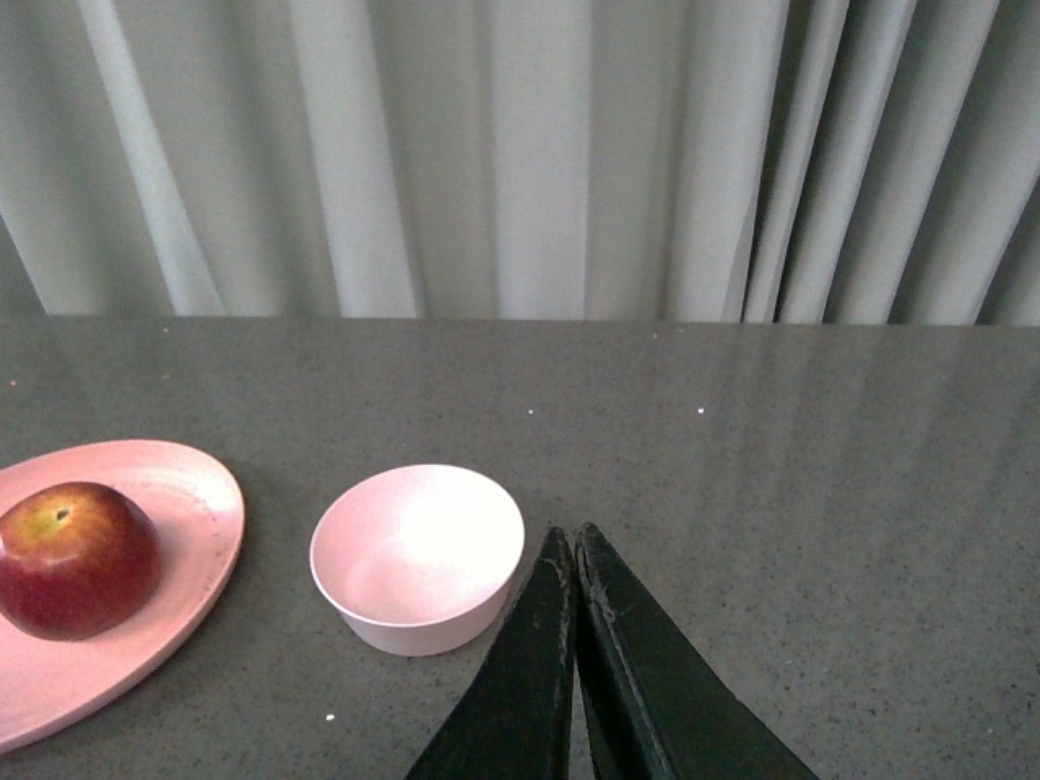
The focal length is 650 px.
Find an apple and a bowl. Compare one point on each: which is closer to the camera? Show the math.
Apple: at (75, 559), depth ~ 33.8 cm
Bowl: at (418, 556), depth ~ 41.3 cm
Compare the depths: 33.8 < 41.3
Closer: apple
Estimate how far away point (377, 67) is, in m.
0.58
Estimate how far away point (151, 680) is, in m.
0.34
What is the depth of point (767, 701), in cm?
33.1
